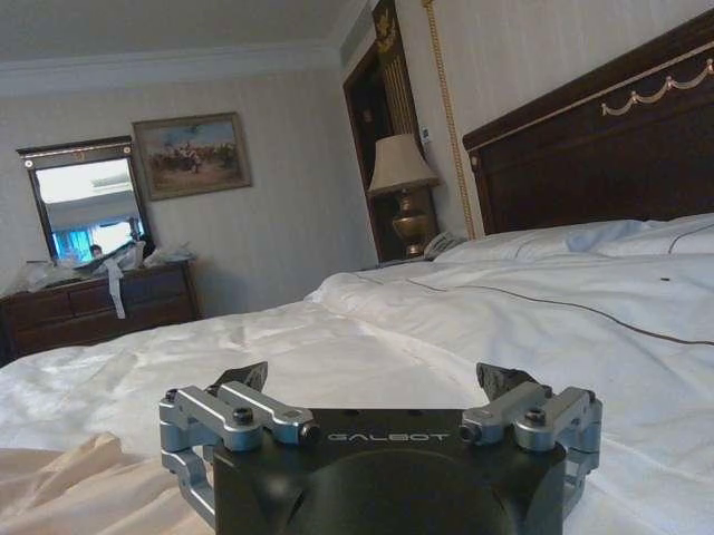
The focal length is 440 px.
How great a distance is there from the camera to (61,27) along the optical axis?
2.77 meters

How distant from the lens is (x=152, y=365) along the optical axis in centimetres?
106.7

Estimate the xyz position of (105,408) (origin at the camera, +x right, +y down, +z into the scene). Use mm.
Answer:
(-438, 244, 764)

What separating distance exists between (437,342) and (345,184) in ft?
11.19

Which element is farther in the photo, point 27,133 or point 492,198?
point 27,133

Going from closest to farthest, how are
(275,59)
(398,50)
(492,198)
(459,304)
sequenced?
(459,304), (492,198), (398,50), (275,59)

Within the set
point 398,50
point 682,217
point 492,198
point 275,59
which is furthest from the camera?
point 275,59

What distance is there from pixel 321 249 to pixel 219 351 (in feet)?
9.20

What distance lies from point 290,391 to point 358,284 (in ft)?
2.34

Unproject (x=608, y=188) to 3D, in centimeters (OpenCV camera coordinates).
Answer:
(89.0, -28.6, 151.0)

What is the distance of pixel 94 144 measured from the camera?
3239 millimetres

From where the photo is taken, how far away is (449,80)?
7.730ft

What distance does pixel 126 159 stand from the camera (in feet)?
10.88

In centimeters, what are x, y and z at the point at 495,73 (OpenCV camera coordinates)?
(65.5, -90.8, 198.8)

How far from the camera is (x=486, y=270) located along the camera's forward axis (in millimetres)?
943

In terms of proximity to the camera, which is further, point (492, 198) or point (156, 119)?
point (156, 119)

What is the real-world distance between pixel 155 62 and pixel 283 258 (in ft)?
6.02

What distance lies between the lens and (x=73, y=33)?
2.88m

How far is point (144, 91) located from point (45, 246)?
1395mm

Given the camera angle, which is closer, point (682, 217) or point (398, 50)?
point (682, 217)

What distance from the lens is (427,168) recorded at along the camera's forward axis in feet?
8.38

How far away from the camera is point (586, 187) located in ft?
5.25

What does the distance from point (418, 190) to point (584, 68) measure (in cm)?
128.0
